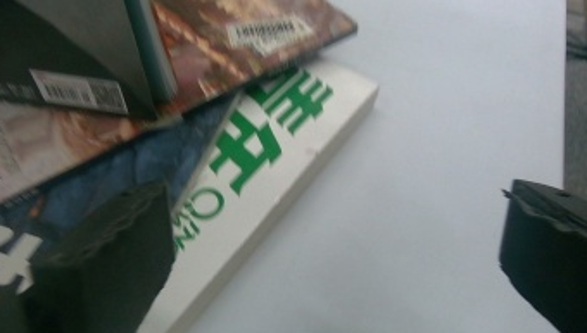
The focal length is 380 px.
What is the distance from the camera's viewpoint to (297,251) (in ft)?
0.554

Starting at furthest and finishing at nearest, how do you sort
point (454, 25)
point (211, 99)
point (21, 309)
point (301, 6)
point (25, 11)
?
point (454, 25) → point (301, 6) → point (211, 99) → point (25, 11) → point (21, 309)

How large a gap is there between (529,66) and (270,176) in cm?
20.5

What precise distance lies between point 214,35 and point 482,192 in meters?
0.164

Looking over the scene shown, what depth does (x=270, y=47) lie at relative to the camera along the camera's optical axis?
0.654ft

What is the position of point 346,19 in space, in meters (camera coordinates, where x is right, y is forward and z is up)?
(0.030, 0.216, 0.084)

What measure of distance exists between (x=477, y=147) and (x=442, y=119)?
0.025 m

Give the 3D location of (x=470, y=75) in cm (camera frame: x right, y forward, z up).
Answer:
(11.6, 24.4, 6.0)

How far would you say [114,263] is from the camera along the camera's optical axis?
6.8 centimetres

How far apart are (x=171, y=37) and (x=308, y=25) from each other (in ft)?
0.244

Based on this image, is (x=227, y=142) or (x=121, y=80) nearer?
(x=121, y=80)

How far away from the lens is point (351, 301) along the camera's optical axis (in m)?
0.157

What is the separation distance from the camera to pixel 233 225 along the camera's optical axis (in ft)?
0.508

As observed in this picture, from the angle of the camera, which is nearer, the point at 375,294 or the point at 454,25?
the point at 375,294

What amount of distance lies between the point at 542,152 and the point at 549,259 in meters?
0.167

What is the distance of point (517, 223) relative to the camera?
8.0 cm

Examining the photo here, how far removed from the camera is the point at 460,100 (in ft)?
0.752

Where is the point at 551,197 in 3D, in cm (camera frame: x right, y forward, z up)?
(5.6, 7.9, -0.7)

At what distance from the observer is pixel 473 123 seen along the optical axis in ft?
0.719

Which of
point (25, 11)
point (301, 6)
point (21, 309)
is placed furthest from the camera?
point (301, 6)

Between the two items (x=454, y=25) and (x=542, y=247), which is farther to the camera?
(x=454, y=25)

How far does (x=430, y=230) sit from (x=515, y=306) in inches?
1.85

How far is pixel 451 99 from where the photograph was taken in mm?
230
